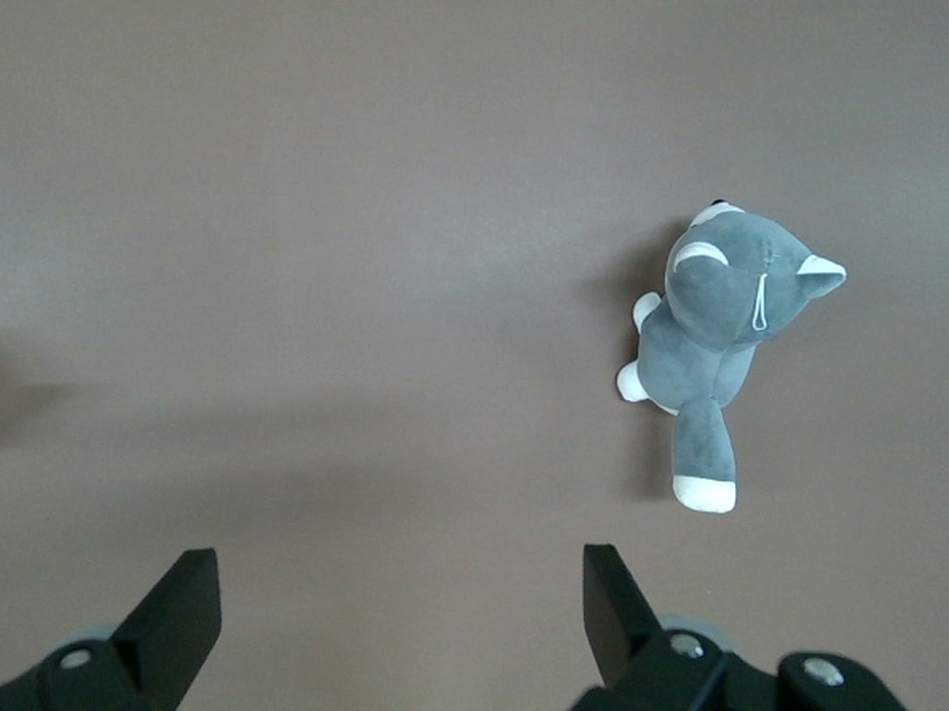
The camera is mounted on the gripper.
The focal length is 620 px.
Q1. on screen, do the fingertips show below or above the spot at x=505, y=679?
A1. above

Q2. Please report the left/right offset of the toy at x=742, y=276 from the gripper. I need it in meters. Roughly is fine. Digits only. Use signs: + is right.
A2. 0.25

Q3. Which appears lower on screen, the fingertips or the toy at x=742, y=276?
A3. the fingertips

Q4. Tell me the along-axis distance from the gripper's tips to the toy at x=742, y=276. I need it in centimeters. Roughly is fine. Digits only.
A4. 33

